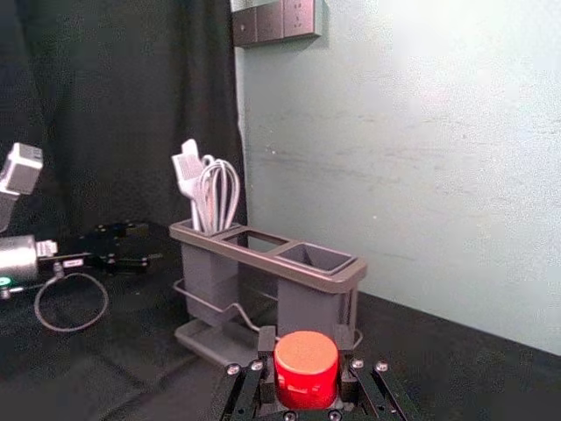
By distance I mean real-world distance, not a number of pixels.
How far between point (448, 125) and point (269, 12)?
0.514 metres

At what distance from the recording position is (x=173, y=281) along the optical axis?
0.620 metres

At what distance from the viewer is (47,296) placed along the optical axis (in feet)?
1.839

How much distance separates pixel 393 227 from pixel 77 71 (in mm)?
822

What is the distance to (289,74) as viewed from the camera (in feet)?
2.992

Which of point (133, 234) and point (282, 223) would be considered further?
point (282, 223)

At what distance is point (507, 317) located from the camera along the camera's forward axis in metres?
0.733

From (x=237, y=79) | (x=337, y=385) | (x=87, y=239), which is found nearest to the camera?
(x=337, y=385)

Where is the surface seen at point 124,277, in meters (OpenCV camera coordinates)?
(-0.283, 0.121, 0.627)

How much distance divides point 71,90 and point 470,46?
2.802ft

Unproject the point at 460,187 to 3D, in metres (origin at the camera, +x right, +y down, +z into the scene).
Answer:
(0.383, -0.051, 0.729)

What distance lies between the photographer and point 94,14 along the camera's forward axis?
77.2cm

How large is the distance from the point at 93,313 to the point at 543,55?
85.9cm

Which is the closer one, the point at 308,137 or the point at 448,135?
the point at 448,135

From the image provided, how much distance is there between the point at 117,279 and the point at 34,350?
18.9 cm

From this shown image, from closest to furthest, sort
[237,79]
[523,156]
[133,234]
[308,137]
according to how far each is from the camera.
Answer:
1. [133,234]
2. [523,156]
3. [308,137]
4. [237,79]

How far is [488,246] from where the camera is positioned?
0.723 meters

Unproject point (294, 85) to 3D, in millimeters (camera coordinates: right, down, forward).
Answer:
(39, -333, 911)

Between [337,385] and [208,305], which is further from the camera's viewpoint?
[208,305]

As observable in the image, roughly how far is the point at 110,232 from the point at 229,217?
0.210m

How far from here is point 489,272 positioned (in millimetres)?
733

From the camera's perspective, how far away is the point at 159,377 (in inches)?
15.67

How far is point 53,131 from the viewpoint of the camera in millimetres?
776
